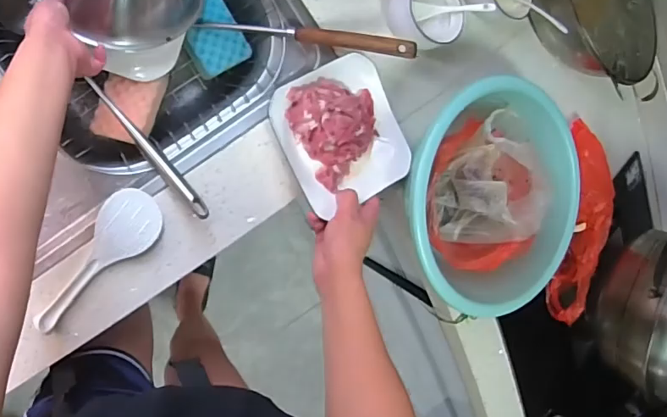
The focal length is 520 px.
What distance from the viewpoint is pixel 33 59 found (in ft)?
1.217

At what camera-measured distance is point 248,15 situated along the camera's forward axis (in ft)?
2.058

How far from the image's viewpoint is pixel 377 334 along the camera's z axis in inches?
20.13

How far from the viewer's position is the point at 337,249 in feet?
1.804

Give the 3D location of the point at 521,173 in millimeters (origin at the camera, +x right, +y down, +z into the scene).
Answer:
(268, -48, 694)

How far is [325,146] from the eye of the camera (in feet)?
1.941

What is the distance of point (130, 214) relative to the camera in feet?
1.781

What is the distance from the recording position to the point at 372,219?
58.6 centimetres

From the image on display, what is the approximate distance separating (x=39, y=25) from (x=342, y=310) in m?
0.401

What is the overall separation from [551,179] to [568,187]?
3.2 centimetres

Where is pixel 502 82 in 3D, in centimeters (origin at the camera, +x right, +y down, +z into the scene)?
(22.3, -15.3, 62.3)

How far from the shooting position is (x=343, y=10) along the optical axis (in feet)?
2.030

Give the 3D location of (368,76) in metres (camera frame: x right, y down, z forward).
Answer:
(0.049, -0.159, 0.628)

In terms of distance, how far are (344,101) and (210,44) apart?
0.188 m

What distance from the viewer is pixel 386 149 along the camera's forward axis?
2.115 feet

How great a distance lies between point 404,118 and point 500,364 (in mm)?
454
